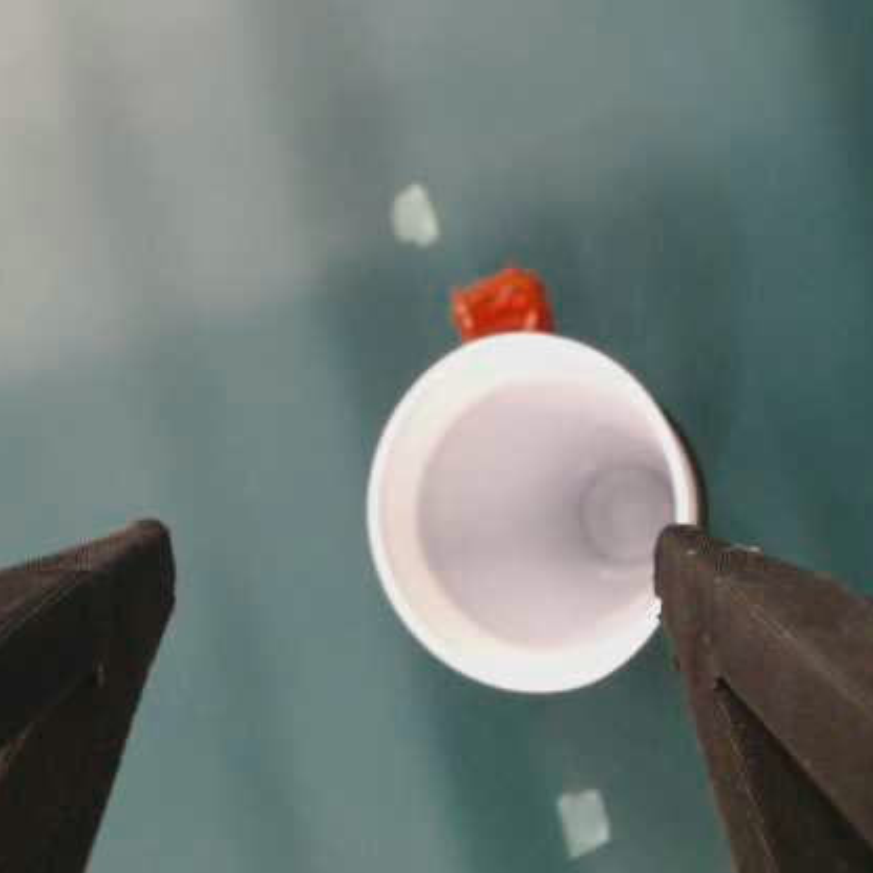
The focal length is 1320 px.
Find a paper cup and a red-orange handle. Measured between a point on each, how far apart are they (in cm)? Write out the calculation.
Paper cup: at (529, 508), depth ≈ 35.6 cm
Red-orange handle: at (504, 303), depth ≈ 32.4 cm
Offset across the image ≈ 5.0 cm
Depth offset = 35.6 − 32.4 = 3.2 cm
Distance = √(offset across the image² + depth offset²) = √(5.0² + 3.2²) = 5.9 cm
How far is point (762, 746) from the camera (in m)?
0.106
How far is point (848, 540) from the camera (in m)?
0.374
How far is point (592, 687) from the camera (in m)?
0.382
